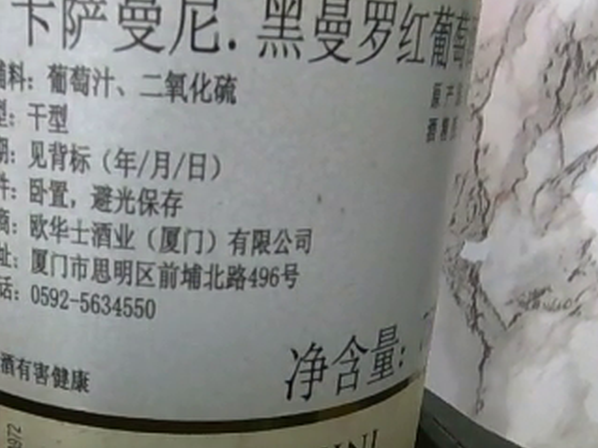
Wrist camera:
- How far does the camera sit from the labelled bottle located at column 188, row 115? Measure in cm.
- about 6.9 cm
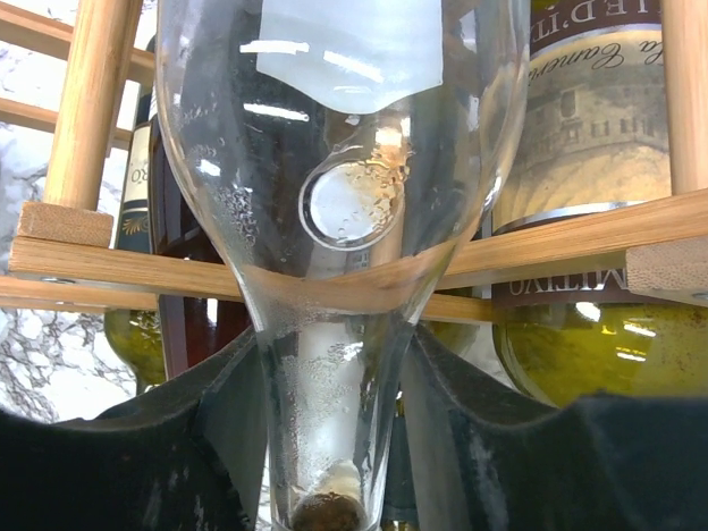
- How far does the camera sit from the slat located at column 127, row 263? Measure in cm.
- about 11.4 cm
